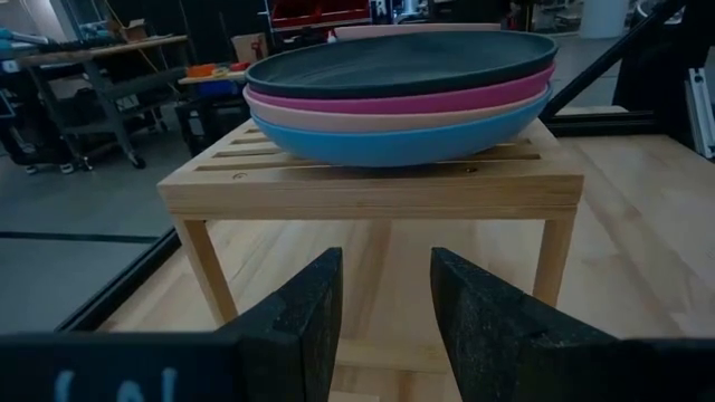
What is the lateral distance, with direction, from the gripper tips to the pink plate at (487,96)? [metres]
That's 0.047 m right.
Report the horizontal and vertical correction that brings the gripper in line with the blue plate at (416,146). [metres]
0.016 m right and 0.022 m up to line up with the blue plate at (416,146).
Looking at this frame, how far are the fingertips from the dark plate at (420,63)? [metres]
0.213 m away.
